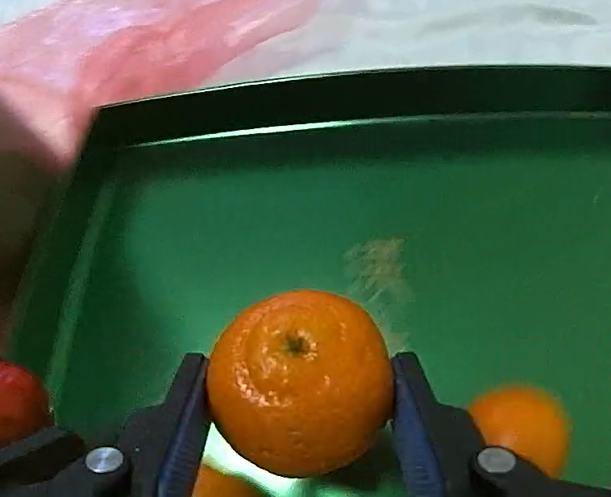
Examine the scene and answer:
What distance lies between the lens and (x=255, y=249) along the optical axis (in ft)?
0.714

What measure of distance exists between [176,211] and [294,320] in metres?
0.149

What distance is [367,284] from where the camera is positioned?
0.656 feet

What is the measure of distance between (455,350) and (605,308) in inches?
2.64

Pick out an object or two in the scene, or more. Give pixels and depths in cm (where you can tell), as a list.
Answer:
- orange (299, 383): 9.8 cm
- pink bag (184, 10)

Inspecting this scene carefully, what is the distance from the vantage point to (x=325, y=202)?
0.738 feet

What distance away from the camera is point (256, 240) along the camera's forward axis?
0.221 metres

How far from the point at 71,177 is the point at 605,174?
0.262m

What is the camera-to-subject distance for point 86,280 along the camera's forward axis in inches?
8.84

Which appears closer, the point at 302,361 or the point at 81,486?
the point at 81,486

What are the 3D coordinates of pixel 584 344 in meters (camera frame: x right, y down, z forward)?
(0.108, 0.038, 0.168)

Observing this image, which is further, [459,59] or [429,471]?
[459,59]

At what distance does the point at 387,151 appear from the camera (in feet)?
0.770

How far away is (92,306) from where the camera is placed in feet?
0.709

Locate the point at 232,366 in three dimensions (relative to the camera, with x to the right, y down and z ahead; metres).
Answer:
(-0.016, 0.026, 0.104)

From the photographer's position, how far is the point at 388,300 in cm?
19.4

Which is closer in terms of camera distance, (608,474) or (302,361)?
(302,361)

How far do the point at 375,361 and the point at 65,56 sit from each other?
34.2 centimetres
